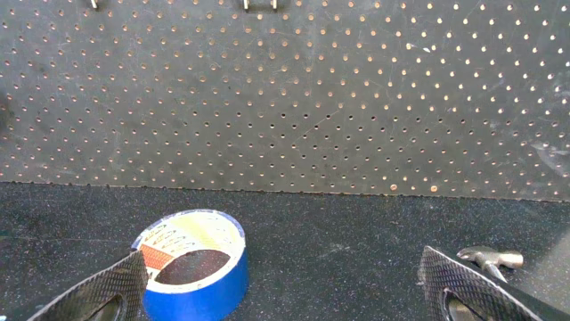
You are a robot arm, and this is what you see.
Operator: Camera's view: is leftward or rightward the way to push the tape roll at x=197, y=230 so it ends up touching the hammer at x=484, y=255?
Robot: rightward
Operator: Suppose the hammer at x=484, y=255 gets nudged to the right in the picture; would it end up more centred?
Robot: no
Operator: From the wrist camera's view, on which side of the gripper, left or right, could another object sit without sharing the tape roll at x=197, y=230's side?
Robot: right
